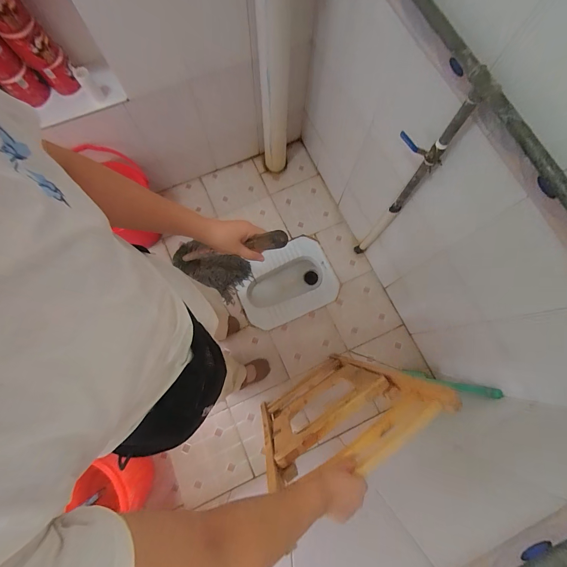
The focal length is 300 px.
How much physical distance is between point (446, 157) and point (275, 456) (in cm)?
89.8

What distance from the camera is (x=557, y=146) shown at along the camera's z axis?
618mm

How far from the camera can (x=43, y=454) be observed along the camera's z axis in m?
0.177

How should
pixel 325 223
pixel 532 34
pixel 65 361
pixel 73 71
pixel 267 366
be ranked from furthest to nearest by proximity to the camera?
pixel 325 223 → pixel 267 366 → pixel 73 71 → pixel 532 34 → pixel 65 361

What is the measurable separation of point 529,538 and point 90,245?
0.738 m

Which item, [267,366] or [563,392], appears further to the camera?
[267,366]

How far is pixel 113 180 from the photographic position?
0.425 m

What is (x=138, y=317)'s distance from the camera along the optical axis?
1.116 ft

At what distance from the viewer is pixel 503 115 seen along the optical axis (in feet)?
1.811

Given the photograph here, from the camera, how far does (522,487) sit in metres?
0.584

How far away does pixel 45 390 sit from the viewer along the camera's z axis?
192mm

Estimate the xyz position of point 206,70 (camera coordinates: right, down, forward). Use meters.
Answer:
(-0.298, -0.824, 1.146)

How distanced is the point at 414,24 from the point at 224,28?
2.042 ft

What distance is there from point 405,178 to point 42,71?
1344 millimetres

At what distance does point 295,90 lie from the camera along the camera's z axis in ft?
4.278

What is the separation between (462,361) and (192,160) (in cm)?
152.3

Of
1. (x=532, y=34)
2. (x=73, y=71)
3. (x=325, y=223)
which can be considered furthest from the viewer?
(x=325, y=223)

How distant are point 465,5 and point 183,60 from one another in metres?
0.922

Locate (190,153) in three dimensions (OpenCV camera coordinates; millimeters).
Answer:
(-472, -659, 1506)

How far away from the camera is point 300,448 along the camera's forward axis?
709mm

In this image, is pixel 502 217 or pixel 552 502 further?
pixel 502 217

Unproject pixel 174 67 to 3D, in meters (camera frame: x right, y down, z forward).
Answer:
(-0.418, -0.830, 1.138)

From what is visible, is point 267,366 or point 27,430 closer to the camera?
point 27,430
